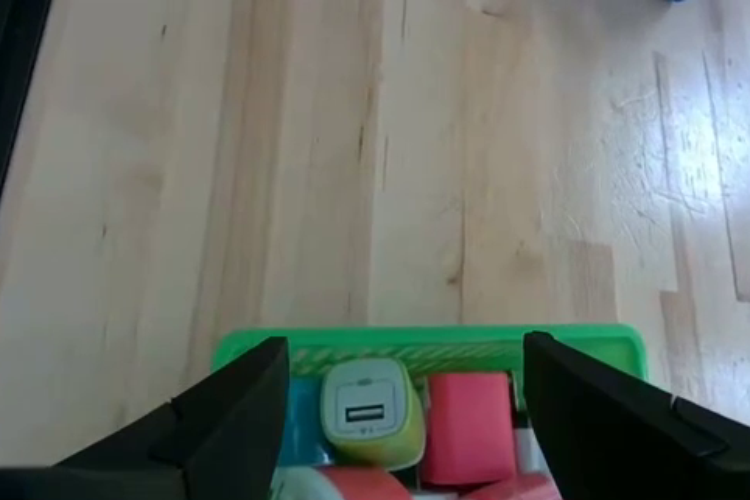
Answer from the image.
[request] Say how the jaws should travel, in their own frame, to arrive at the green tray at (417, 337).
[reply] 5 millimetres right, 21 millimetres down, 51 millimetres forward
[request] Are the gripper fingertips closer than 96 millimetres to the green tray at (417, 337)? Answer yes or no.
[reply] yes
